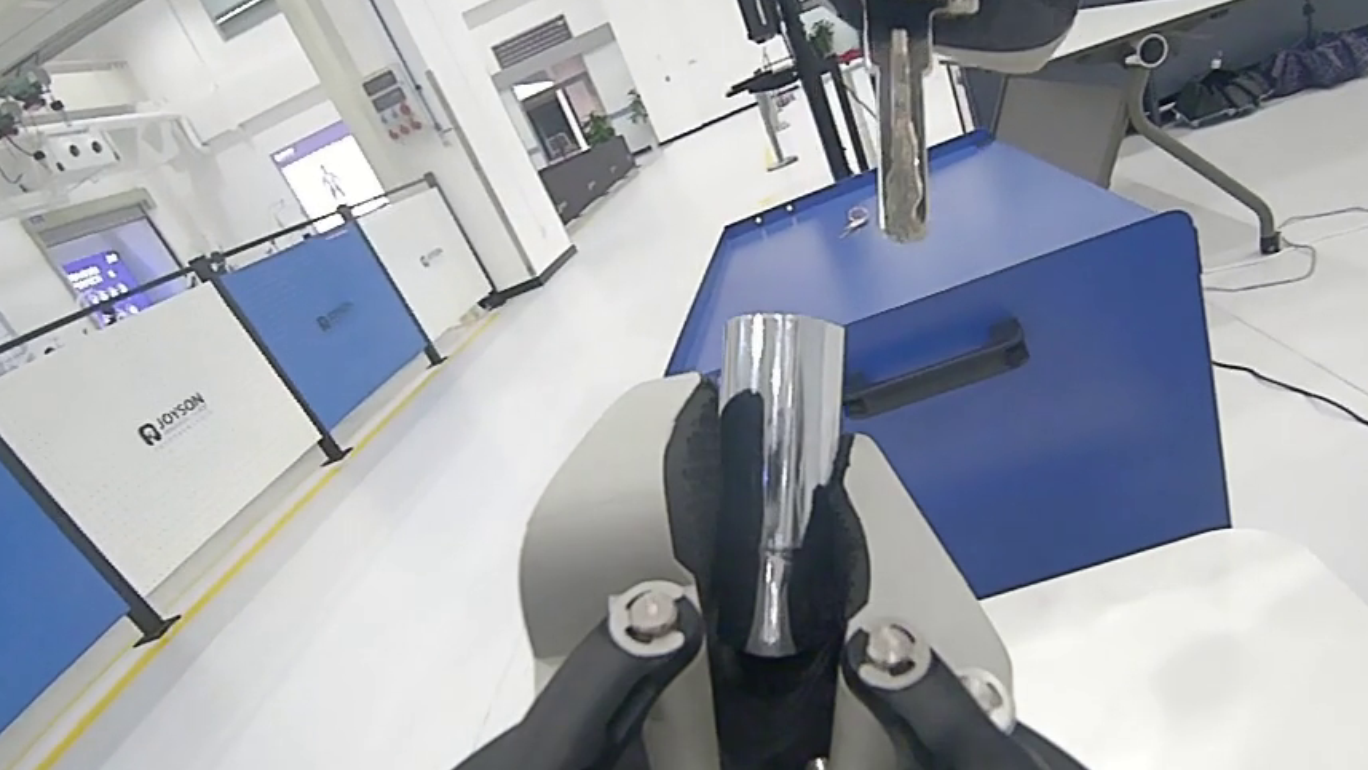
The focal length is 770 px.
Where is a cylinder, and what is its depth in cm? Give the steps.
Location: (784, 365)
Edges: (770, 655), (784, 316)
Size in pixels = √((784 − 770)² + (655 − 316)²) = 339 px
True size ≈ 5.2 cm
Distance = focal length × true size / size in pixels = 770 × 5.2 / 339 = 11.8 cm
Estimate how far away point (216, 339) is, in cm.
362.6
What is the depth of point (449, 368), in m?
5.17
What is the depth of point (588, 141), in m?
7.55
